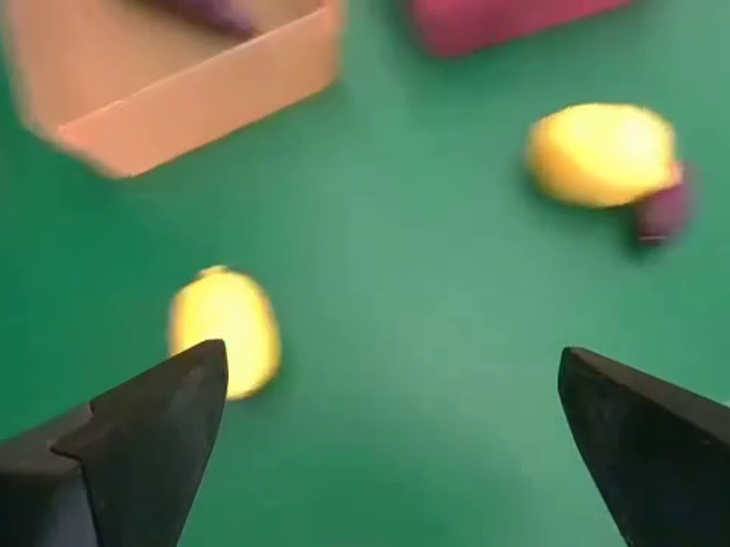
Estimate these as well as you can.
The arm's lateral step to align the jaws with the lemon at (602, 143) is 0.116m to the right.
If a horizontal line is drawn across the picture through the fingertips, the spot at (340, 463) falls below it.
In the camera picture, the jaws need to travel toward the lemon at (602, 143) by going up.
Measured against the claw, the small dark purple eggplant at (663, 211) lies right.
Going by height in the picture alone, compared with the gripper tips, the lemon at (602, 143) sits higher.
